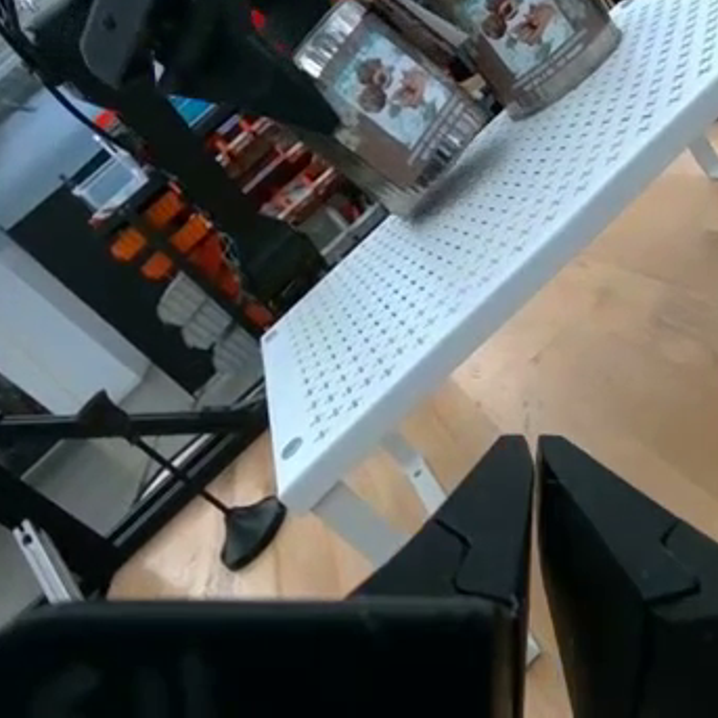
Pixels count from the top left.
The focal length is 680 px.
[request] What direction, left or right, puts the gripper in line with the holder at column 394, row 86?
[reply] Pretty sure it's left.
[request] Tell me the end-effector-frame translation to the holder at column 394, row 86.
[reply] Go 43 millimetres left, 58 millimetres up and 255 millimetres forward.
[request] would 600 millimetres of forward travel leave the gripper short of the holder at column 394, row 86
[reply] No
